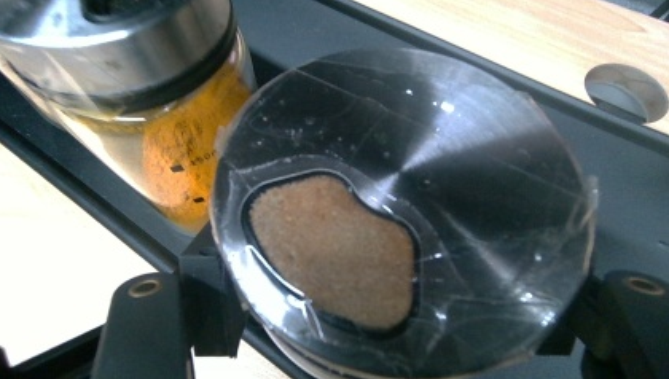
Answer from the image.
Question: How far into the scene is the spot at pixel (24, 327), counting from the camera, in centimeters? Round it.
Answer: 16

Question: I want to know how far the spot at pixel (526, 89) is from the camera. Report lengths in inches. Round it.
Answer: 9

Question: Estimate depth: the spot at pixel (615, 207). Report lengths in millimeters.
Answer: 190

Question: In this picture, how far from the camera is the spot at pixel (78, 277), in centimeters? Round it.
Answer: 17

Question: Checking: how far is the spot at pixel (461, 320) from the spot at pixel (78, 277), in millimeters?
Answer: 183

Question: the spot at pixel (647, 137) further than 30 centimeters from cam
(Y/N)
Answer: N.

